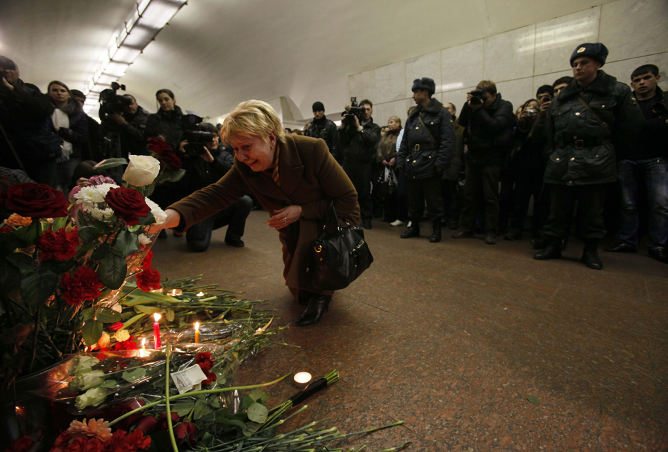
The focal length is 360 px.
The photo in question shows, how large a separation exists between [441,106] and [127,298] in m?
3.42

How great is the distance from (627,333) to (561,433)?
988mm

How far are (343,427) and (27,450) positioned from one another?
843mm

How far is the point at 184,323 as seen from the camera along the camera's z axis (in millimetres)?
1808

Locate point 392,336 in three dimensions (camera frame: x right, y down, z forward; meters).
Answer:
(0.29, 0.56, 1.81)

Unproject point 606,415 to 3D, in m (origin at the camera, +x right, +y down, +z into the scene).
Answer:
(0.94, 0.66, 1.25)

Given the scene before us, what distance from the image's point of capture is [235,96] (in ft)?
35.0

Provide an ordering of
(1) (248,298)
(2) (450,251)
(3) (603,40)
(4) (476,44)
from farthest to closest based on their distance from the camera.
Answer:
(4) (476,44) → (3) (603,40) → (2) (450,251) → (1) (248,298)

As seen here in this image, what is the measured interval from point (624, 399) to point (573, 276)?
150 cm

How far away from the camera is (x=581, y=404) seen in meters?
1.30

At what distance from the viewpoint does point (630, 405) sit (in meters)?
1.30

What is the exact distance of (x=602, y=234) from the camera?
2.79 metres

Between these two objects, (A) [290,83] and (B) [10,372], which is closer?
(B) [10,372]

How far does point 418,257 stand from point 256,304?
1628 mm

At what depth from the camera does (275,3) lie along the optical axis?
21.7 feet

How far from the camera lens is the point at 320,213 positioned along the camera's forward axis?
202 cm

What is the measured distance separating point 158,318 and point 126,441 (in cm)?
82

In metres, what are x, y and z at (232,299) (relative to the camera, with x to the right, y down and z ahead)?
(-0.62, 0.44, 2.18)

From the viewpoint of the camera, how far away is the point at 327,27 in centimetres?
676

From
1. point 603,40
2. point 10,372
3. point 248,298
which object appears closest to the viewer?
point 10,372

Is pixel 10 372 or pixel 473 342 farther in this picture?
pixel 473 342

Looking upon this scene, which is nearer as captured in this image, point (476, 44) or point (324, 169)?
point (324, 169)

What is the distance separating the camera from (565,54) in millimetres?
4512
